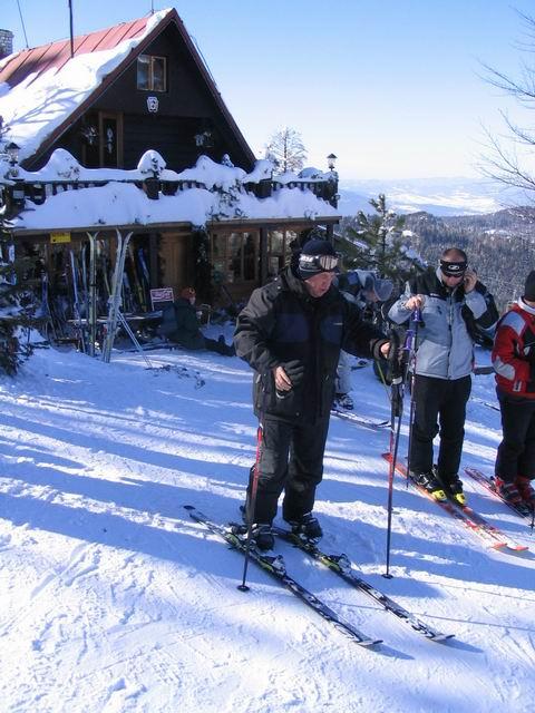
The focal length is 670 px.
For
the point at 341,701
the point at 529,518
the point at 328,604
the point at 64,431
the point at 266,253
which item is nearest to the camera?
the point at 341,701

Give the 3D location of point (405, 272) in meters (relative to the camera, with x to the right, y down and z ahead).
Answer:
(4.32, -2.64, 20.94)

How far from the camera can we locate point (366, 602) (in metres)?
3.51

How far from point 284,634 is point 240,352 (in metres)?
1.47

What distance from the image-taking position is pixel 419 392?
4.90 meters

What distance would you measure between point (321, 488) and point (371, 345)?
63.2 inches

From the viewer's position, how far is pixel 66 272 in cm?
1346

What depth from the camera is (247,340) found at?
3.66 m

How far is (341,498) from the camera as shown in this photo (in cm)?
494

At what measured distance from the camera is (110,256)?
14531 millimetres

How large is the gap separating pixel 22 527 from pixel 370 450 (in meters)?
3.34

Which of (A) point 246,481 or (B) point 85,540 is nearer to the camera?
(B) point 85,540

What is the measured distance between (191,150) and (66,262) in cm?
528

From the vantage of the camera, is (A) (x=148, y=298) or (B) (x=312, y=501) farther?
(A) (x=148, y=298)

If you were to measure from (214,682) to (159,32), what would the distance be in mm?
15225

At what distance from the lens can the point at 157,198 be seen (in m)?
13.9

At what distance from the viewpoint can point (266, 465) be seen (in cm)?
385

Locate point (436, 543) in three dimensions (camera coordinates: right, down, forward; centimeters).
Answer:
(110, 121, 434)

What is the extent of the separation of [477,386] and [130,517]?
9690 millimetres

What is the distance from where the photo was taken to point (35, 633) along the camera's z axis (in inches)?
117

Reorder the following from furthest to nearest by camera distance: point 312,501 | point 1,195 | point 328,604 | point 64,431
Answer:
point 1,195 > point 64,431 > point 312,501 > point 328,604

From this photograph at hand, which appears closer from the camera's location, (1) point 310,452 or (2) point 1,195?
(1) point 310,452

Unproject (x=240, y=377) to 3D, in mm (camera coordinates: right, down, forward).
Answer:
(-395, 298, 9648)
